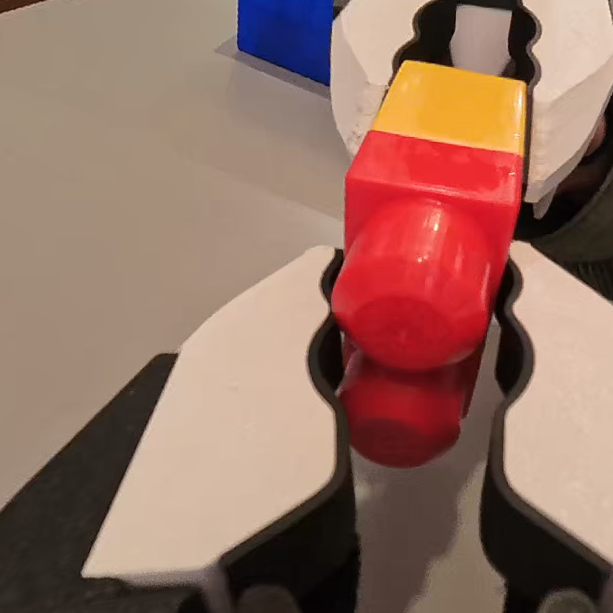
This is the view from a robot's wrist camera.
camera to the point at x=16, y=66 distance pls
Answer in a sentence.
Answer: In this image, the depth of the point at x=16, y=66 is roughly 48.3 cm.
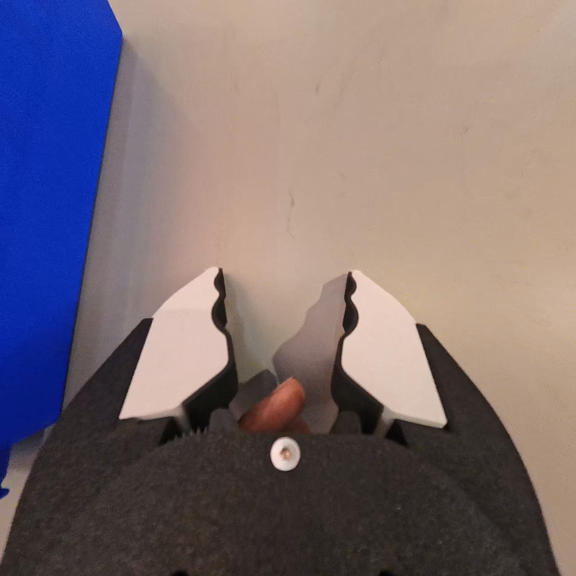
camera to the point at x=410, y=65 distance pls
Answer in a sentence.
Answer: In this image, the depth of the point at x=410, y=65 is roughly 17.2 cm.
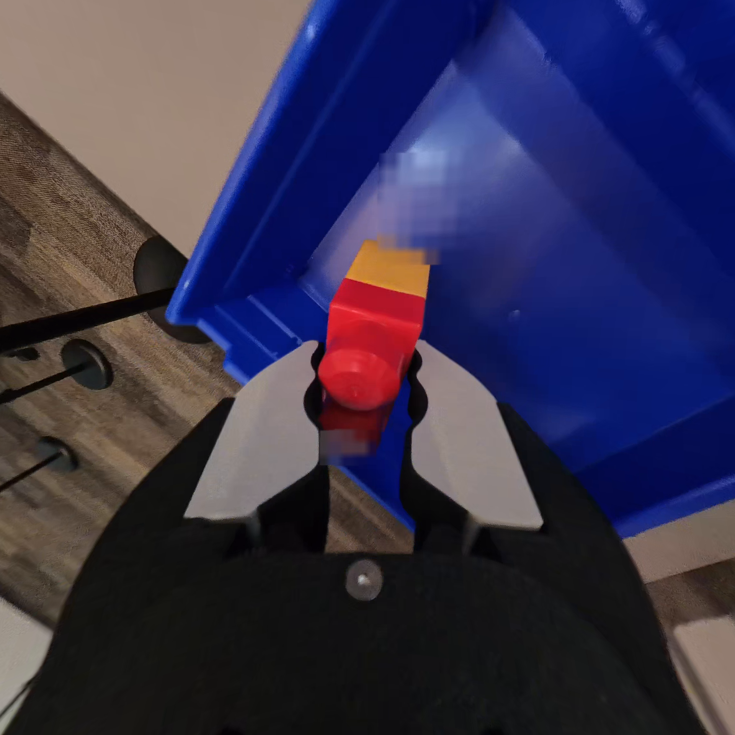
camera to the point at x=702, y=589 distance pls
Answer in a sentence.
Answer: In this image, the depth of the point at x=702, y=589 is roughly 116.5 cm.
